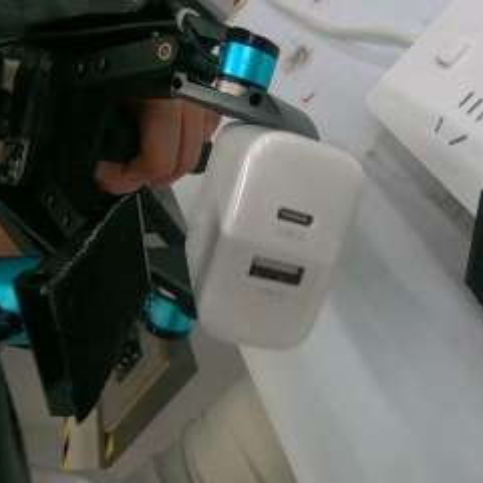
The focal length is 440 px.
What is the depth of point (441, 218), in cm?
20.6
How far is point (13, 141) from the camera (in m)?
0.16
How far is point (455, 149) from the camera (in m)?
0.18
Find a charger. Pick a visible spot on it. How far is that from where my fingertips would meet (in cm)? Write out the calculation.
Where the fingertips would meet: at (307, 266), depth ≈ 11.2 cm
Charger: at (280, 192), depth ≈ 9.2 cm
Forward = object depth - fingertip depth = 9.2 - 11.2 = -2.0 cm
Right of the fingertips ≈ -0.7 cm
Down from the fingertips ≈ -1.7 cm
Straight-line distance = √(forward² + right² + down²) = √((-2.0)² + (-0.7)² + (-1.7)²) = 2.7 cm
